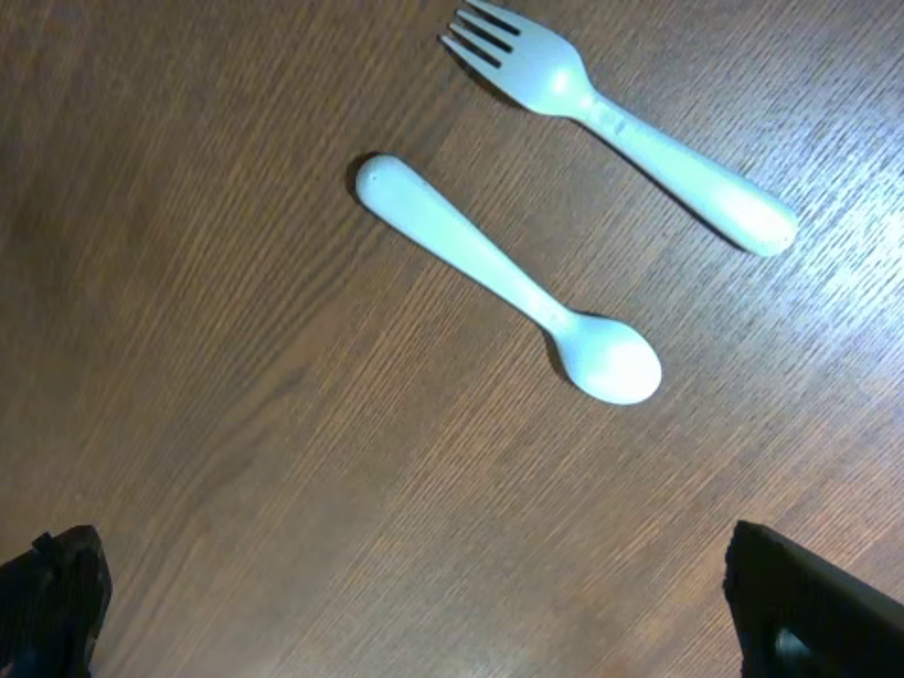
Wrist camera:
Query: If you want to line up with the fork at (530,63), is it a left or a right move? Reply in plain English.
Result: Compared with the jaws, the fork at (530,63) is off to the right.
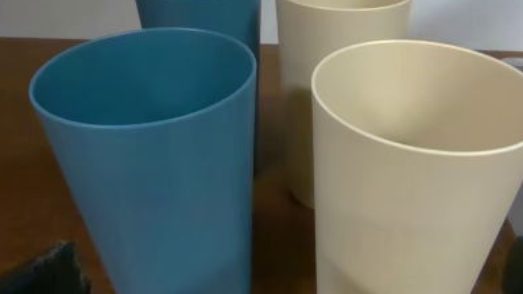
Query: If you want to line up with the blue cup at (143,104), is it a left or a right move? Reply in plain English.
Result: Compared with the jaws, the blue cup at (143,104) is off to the left.
